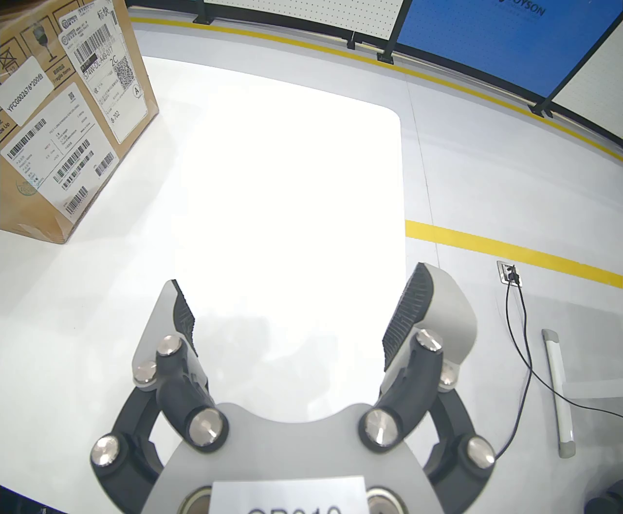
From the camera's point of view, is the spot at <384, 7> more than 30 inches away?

Yes.

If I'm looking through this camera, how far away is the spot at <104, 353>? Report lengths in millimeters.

193 millimeters.

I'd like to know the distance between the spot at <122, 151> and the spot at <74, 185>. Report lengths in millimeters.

76 millimeters.

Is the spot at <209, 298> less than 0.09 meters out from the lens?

No.

